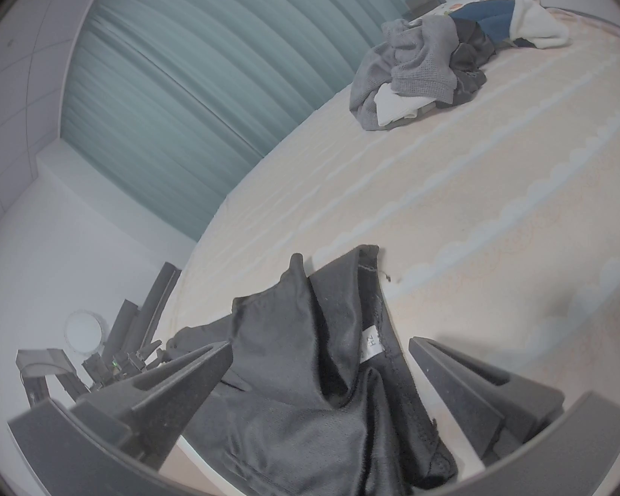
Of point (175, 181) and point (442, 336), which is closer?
point (442, 336)

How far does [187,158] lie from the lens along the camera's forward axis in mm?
1581

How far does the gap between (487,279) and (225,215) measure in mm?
1023

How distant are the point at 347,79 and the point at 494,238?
1.545m

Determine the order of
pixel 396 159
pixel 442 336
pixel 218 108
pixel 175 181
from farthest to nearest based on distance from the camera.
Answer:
pixel 175 181
pixel 218 108
pixel 396 159
pixel 442 336

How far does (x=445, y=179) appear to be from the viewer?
0.497 ft

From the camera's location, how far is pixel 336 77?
1.079 m

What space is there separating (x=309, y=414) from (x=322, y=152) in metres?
0.464

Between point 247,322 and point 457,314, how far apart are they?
232 mm

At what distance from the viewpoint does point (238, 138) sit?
1.446 meters

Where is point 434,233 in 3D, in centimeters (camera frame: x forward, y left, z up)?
(13.6, -9.8, 1.1)

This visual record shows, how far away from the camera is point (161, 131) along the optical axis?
1.351 m

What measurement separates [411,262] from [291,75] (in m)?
1.552

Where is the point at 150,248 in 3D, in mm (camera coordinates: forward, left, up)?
(1978, 1958, -15)

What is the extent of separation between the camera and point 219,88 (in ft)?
3.695

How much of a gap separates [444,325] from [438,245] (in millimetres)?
59

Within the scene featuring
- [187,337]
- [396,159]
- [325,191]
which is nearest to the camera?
[396,159]

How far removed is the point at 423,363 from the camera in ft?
0.237

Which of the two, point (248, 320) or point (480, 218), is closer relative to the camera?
point (480, 218)

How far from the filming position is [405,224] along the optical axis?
0.530 feet

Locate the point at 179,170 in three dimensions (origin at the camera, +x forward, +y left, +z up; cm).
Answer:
(167.6, 133.3, 78.7)

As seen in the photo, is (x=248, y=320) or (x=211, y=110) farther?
(x=211, y=110)

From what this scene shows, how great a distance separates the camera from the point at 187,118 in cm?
128.9
